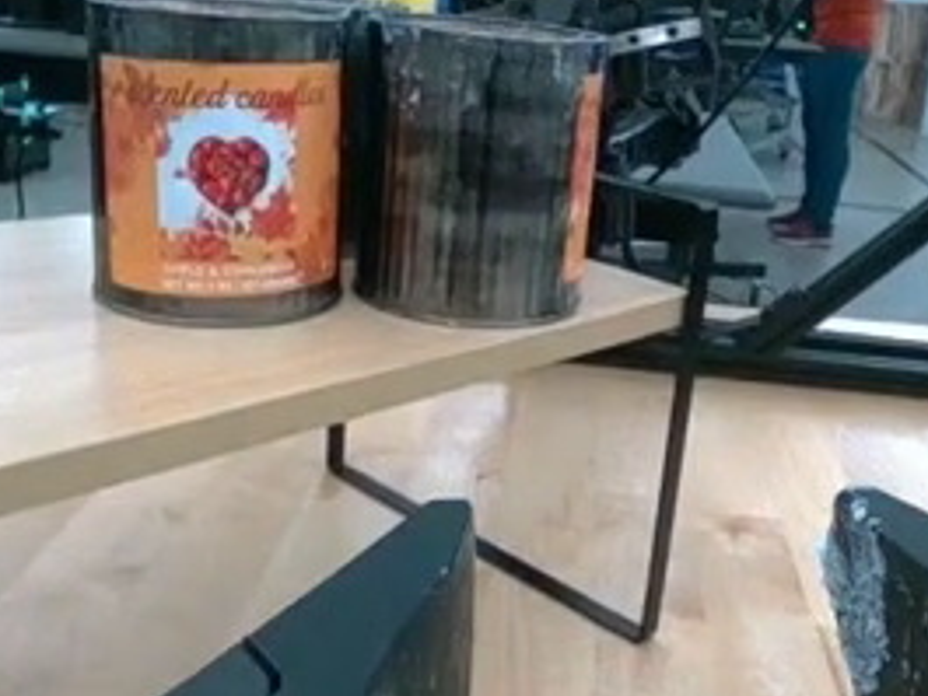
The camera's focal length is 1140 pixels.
(1) How far does the printed label at (218, 127) lie from the point of view of this shot? Round it. Reply in plain English.
Solution: From the viewpoint of this photo, the printed label at (218, 127) is 12 inches away.
(2) How about the printed label at (218, 127), does it exceed 5 inches across?
Solution: no
